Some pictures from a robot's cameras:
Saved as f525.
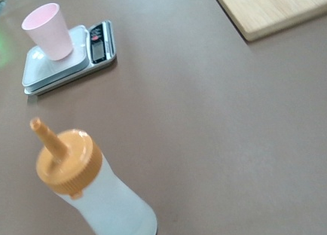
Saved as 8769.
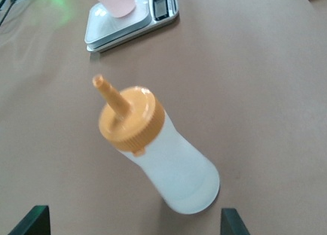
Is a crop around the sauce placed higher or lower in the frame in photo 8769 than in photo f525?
Higher.
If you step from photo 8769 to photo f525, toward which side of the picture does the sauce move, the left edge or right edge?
Left edge.
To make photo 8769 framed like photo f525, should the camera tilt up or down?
Up.
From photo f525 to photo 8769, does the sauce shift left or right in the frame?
Right.
